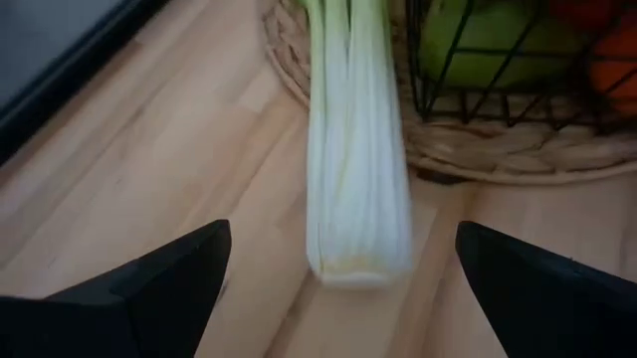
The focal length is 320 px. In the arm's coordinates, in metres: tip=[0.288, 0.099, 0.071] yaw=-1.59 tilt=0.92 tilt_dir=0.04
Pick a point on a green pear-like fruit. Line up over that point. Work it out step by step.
Green pear-like fruit: at (499, 20)
Spot straight below the gripper: (351, 281)
Error right in the image: about 0.075 m
Error up in the image: about 0.100 m
Image right, in the arm's axes = (cos(yaw), sin(yaw)) = (cos(-1.59), sin(-1.59)) = (-0.019, -1.000)
Image up, in the arm's axes = (-sin(yaw), cos(yaw)) = (1.000, -0.019)
Move = error right * image right + error up * image up = 0.075 * (-0.019, -1.000) + 0.100 * (1.000, -0.019) = (0.099, -0.077) m
Goal = tip + move = (0.288, 0.099) + (0.099, -0.077) = (0.387, 0.022) m
Length of the move = sqrt(0.099^2 + (-0.077)^2) = 0.125 m
Lined up before the move (within 0.02 m)? 0.125 >= 0.02, so no
